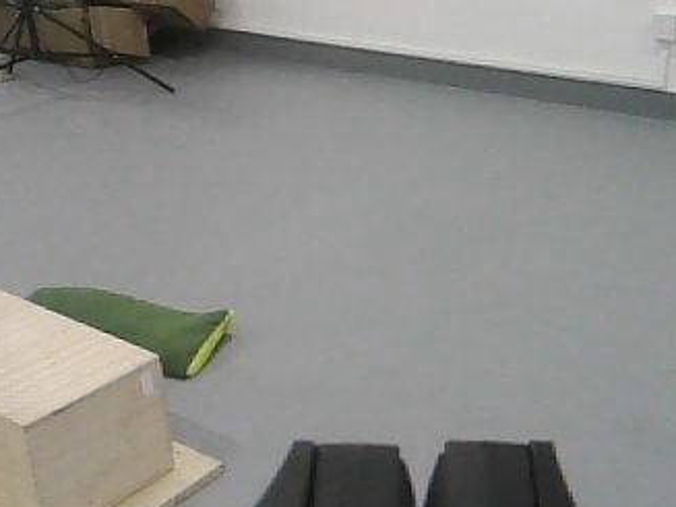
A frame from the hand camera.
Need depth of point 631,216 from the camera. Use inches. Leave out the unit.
99.3
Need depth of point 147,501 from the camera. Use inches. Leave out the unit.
61.9
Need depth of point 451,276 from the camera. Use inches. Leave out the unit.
89.6
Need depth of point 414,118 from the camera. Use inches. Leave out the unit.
132.9
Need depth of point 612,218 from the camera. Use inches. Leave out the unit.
99.0
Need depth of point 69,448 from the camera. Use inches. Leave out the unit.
58.5
